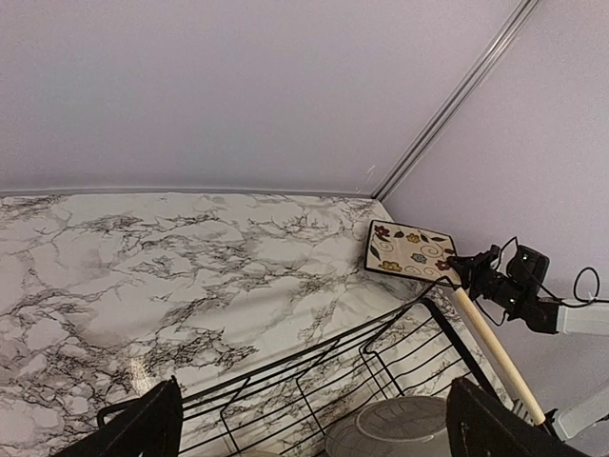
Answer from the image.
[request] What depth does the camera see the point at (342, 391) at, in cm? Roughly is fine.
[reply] 45
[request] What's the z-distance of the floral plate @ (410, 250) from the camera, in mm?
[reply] 697
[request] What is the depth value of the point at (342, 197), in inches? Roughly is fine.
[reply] 33
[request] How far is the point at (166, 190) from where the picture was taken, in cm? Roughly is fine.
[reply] 55
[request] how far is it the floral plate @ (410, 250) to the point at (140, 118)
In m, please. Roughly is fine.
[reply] 0.60
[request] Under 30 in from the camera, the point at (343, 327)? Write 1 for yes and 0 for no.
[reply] 1
